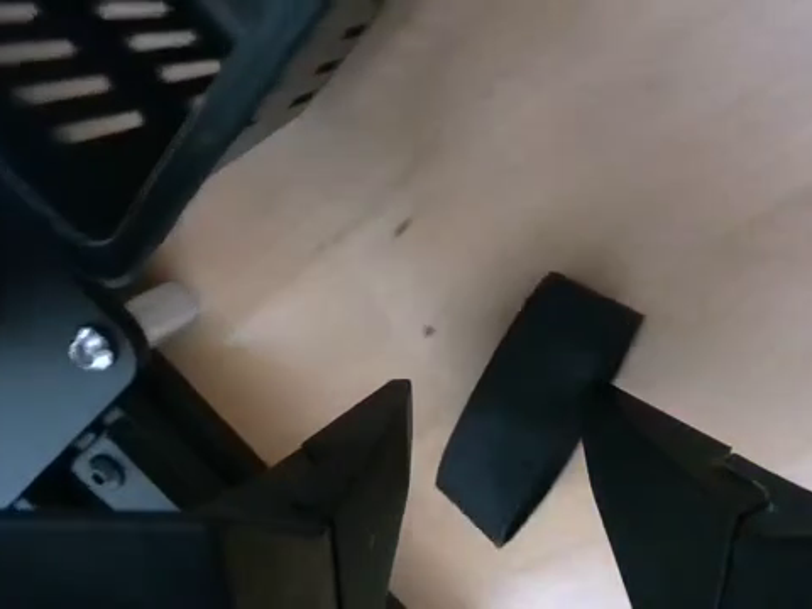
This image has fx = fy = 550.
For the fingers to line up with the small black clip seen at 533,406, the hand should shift 0.9 cm right.
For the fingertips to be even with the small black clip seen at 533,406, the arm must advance 0.5 cm.
